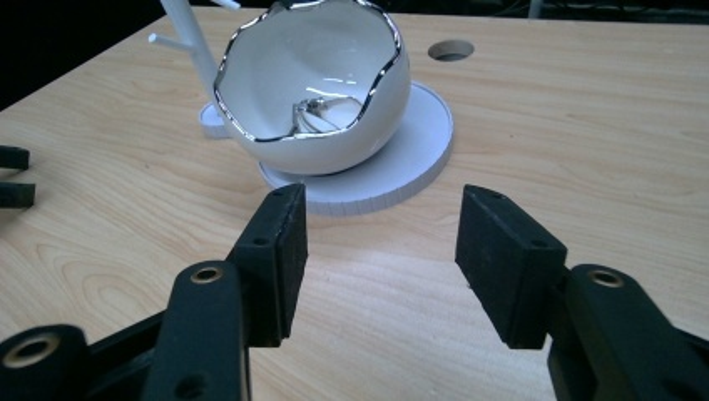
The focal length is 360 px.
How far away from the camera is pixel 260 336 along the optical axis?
7.7 centimetres

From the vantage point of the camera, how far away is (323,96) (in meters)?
0.304

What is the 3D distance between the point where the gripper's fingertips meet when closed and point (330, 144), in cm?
12.1

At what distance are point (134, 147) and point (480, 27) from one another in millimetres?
409

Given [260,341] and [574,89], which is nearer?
[260,341]

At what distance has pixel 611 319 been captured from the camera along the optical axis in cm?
5.7

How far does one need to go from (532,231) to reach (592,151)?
236 millimetres

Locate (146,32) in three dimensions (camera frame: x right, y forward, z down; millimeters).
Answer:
(-357, 621, -289)

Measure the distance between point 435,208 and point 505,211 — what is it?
17.1 cm

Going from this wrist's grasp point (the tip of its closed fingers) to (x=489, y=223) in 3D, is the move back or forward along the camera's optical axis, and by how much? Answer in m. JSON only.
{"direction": "back", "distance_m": 0.027}

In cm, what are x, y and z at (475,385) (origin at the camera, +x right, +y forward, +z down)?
(6.0, 17.9, 9.2)

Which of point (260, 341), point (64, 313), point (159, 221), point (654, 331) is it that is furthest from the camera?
point (159, 221)

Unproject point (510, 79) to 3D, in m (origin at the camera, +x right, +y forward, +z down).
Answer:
(0.149, 0.344, -0.115)

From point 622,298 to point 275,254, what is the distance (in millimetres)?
63

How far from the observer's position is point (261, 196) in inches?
11.63

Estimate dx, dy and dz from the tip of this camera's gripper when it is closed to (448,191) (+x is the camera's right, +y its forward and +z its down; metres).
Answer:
(0.060, 0.151, -0.013)

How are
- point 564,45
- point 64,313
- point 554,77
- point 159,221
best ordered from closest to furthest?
point 64,313
point 159,221
point 554,77
point 564,45

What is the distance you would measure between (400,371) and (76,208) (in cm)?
32.4

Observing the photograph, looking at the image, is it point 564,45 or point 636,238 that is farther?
point 564,45

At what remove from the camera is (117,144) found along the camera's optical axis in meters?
0.393

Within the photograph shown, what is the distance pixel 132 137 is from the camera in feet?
1.299

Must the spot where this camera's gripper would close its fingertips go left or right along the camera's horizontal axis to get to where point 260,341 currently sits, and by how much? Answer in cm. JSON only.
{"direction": "left", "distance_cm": 2.9}

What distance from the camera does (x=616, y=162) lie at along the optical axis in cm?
25.5

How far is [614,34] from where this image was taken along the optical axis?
364 millimetres

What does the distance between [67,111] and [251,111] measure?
13.65 inches

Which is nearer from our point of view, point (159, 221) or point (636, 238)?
point (636, 238)

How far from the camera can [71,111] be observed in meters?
0.469
